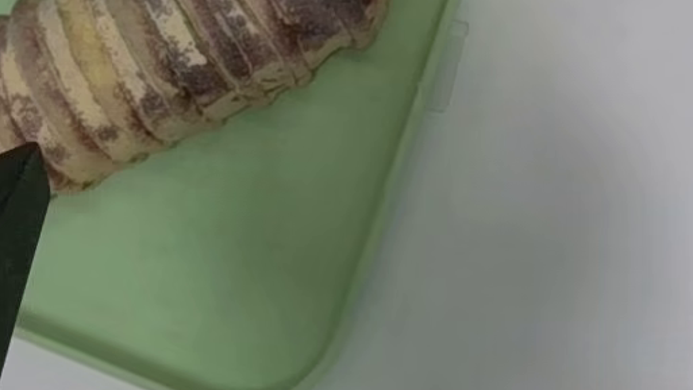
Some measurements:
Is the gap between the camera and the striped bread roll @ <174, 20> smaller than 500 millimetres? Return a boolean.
True
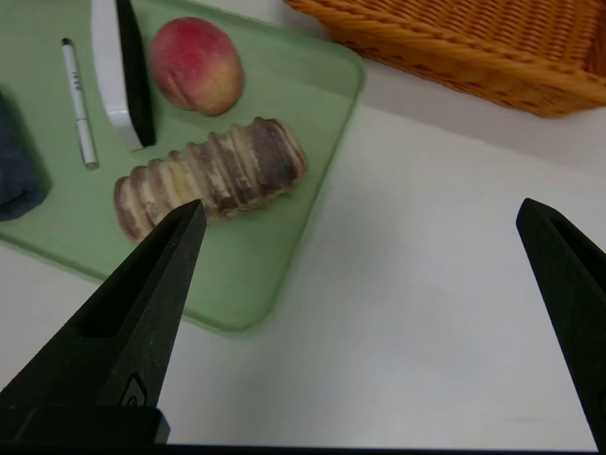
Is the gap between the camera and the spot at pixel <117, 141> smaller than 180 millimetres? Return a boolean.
False
